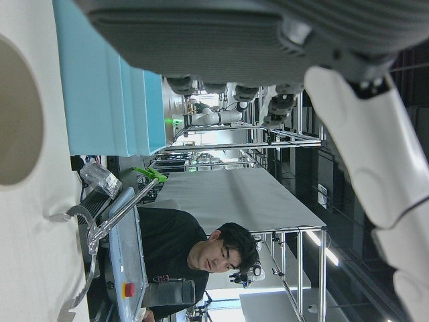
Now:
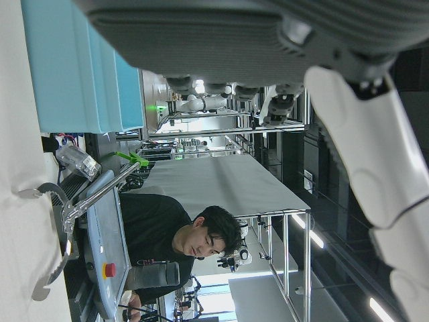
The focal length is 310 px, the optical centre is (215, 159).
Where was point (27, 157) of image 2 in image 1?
[58, 180]
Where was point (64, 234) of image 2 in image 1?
[88, 256]
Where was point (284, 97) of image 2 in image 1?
on the gripper
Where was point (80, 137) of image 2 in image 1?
[102, 155]
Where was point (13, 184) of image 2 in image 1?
[45, 208]
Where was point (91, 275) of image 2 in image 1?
[110, 294]
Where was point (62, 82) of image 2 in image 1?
[93, 107]
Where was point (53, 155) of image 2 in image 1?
[78, 174]
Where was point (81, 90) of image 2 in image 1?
[111, 115]
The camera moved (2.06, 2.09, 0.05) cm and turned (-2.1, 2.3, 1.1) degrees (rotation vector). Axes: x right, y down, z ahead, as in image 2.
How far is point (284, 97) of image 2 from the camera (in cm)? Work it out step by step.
In image 1: it moves with the camera, so can't triangulate
Estimated depth ≈ 15.7 cm
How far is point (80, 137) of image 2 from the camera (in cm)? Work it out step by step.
In image 1: (102, 155)
Lens distortion: small
With the camera's turn undone = (102, 155) rotated by (2.1, -2.3, -1.1) degrees = (87, 146)
Shift in y = 146 − 137 = 9 px, too small to triangulate
Estimated depth ≈ 83.8 cm
